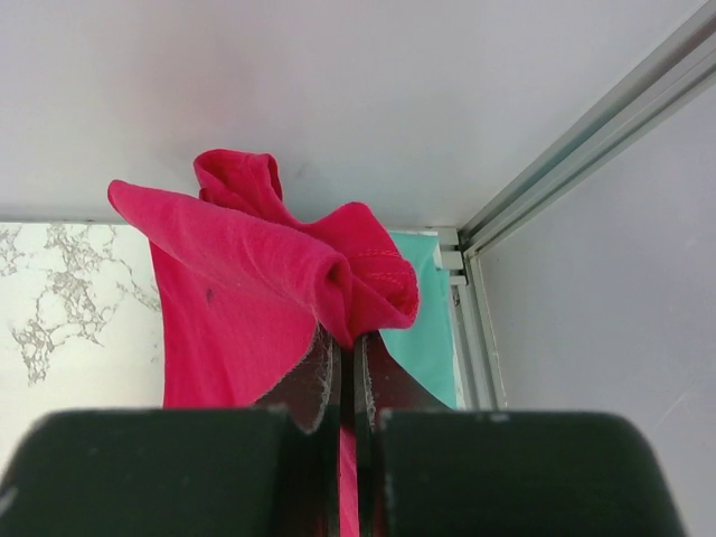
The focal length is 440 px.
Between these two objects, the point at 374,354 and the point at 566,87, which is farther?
the point at 566,87

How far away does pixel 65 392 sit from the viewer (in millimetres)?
342

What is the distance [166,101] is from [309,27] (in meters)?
0.104

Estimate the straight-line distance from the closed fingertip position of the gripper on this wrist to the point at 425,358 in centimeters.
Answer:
27.4

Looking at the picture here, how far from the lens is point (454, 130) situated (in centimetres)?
32.9

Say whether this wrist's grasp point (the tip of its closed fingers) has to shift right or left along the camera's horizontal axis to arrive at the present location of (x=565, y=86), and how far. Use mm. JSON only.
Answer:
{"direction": "right", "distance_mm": 144}

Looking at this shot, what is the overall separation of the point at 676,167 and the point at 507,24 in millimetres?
154

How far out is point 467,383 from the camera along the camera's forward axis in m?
0.450

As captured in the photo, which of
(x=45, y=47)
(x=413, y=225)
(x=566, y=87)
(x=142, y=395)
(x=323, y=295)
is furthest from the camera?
(x=413, y=225)

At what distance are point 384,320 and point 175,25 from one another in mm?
191

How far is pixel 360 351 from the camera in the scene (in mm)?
111

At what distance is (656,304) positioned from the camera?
0.303 meters

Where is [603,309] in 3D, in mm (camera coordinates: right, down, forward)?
(197, 32, 346)

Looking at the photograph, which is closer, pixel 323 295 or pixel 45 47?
pixel 323 295

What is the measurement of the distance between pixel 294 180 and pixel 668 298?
0.959ft

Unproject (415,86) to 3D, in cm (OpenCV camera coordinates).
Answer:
(3.8, -11.7, 27.9)

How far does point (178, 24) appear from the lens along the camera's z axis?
21.7cm

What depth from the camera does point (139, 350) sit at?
367mm

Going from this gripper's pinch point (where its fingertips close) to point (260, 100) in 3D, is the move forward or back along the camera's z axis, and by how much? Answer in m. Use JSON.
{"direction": "forward", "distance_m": 0.126}

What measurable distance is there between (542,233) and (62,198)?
0.426 meters

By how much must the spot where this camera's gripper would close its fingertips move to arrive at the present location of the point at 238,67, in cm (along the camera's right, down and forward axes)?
(-6.5, -13.6, 10.0)

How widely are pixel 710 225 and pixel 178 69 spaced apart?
332 mm

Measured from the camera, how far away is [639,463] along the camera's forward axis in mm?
31

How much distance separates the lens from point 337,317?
120 mm

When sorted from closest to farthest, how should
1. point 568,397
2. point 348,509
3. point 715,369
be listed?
point 348,509 < point 715,369 < point 568,397

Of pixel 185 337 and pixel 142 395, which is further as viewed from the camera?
pixel 142 395

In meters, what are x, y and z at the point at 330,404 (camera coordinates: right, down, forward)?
(-0.005, 0.024, 0.078)
